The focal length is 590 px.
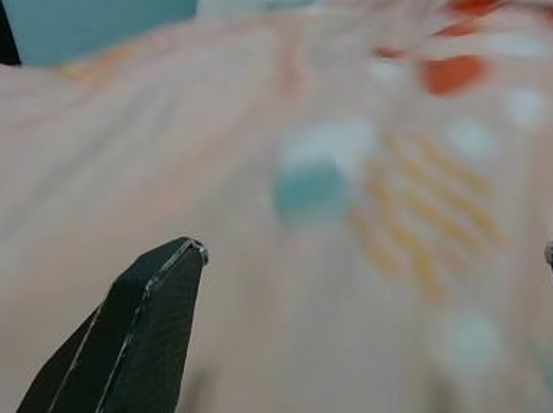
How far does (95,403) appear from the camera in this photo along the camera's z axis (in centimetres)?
7.3

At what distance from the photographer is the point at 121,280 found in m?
0.095

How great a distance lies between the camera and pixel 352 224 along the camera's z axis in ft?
0.607

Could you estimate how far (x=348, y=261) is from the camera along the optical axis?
0.586 feet

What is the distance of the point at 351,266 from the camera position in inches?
7.00

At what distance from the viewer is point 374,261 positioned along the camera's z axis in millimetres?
178

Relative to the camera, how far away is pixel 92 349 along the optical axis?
0.270ft

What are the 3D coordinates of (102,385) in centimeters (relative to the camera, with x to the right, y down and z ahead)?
(-2.1, 2.2, 7.4)

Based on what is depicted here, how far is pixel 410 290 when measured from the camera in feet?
0.567

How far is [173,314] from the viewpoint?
9.5cm
